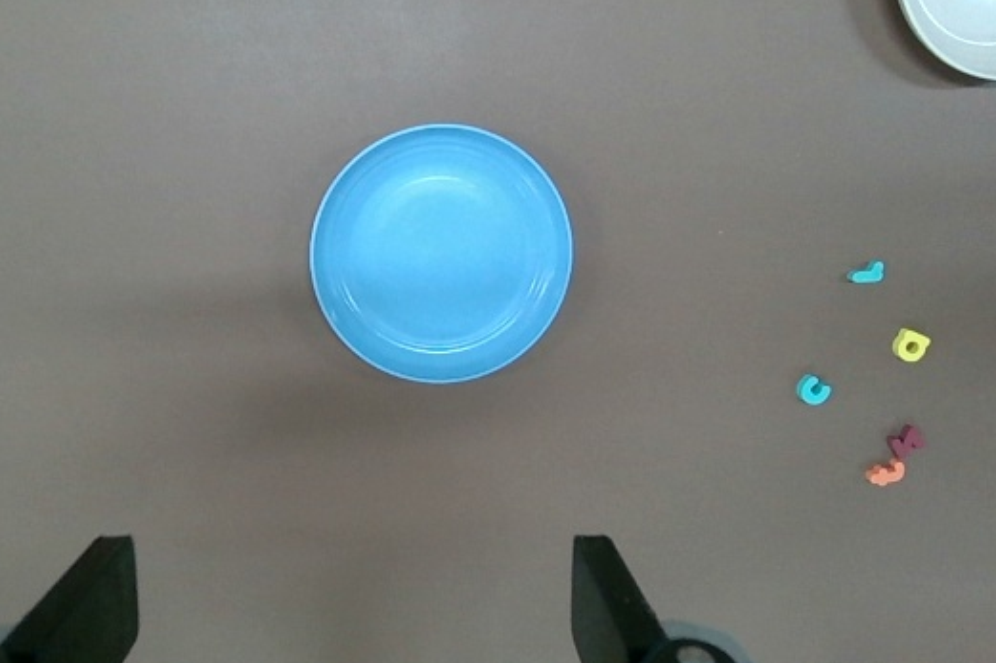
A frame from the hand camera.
Which way is the blue plate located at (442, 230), left or right of the gripper jaws?
Answer:
right
how far forward along the approach axis is the blue plate relative to the finger tips
Roughly is fine. Write numbers in words.
Answer:
forty-one centimetres
In this camera frame, is the blue plate above or below where the gripper is pointing, i.e. should it move up or down?
Answer:
up
